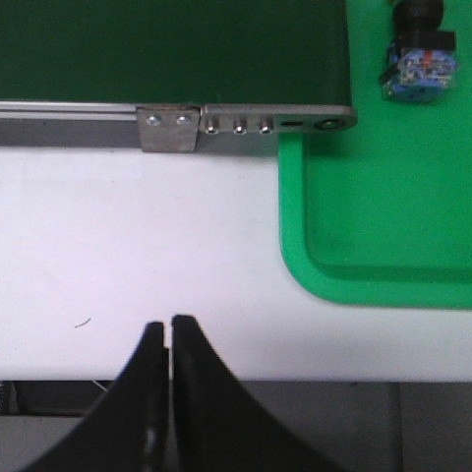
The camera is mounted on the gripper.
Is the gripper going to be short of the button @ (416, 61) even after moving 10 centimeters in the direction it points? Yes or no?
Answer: Yes.
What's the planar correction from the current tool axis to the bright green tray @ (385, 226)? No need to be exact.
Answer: You'd move 13 centimeters right and 4 centimeters down.
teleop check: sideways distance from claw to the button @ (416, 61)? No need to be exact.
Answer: My estimate is 15 centimeters right.
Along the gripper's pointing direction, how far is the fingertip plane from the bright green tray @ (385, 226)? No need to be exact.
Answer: Around 18 centimeters forward.
